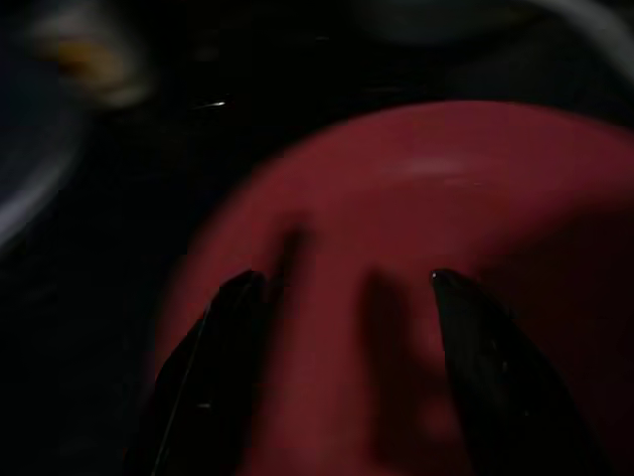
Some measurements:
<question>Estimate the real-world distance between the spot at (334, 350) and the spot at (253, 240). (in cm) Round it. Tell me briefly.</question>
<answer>Roughly 6 cm in a straight line.</answer>
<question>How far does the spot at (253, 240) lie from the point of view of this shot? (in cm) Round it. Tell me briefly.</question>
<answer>Roughly 18 cm from the viewpoint.</answer>
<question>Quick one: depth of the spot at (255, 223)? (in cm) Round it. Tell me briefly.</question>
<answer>Looks like 19 cm.</answer>
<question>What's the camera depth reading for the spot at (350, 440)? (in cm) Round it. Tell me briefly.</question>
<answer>Maybe 14 cm.</answer>
